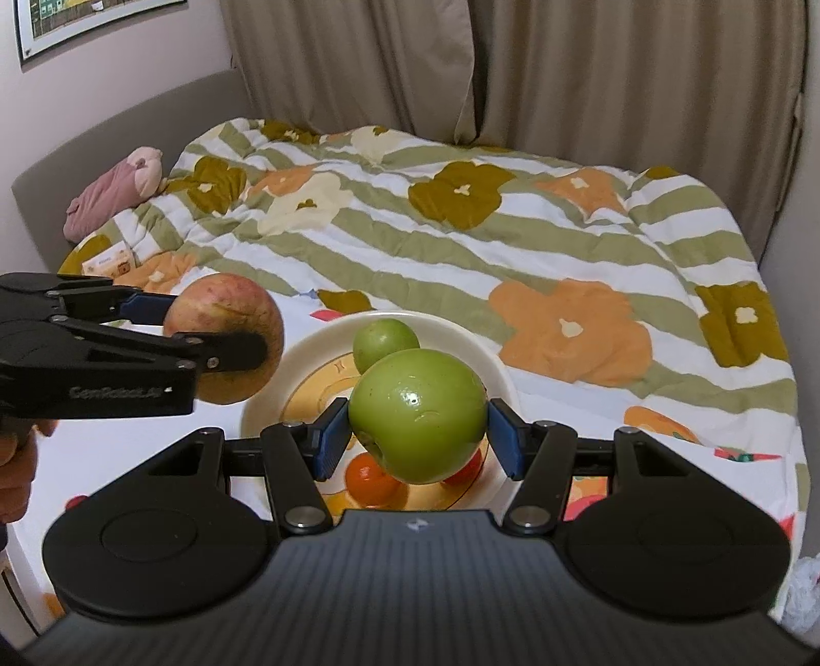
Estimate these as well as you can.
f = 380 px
Operator: I need the image direction: is the red apple near [228, 305] up or down from the green apple near [418, 415] in this shot?
Robot: up
Operator: Which way does the red apple near [228, 305] need to move relative to the camera to reach the pink soft toy, farther or closer?
Robot: farther
Operator: Can you tell me if the small green fruit near [386, 341] is right or left of the red apple near [228, 305] in this shot?
Robot: right
